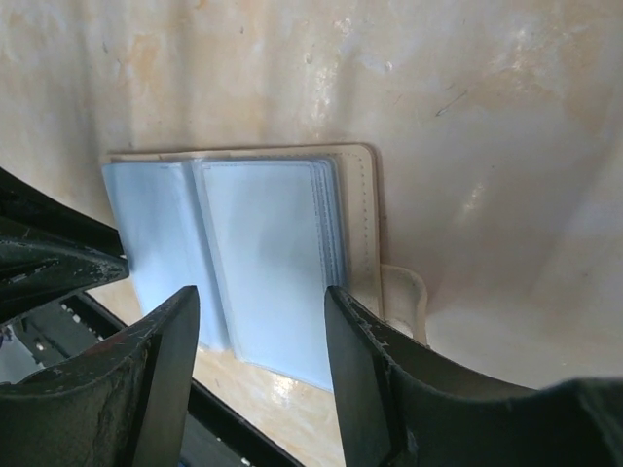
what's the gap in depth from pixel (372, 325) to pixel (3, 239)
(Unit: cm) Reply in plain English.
6.3 cm farther.
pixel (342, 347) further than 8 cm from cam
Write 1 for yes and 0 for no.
1
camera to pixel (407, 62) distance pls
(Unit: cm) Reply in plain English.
12.0 cm or so.
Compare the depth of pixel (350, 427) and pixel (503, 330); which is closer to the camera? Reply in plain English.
The nearer one is pixel (350, 427).
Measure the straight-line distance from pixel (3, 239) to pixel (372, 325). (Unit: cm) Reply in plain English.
It comes to 16.2 cm.
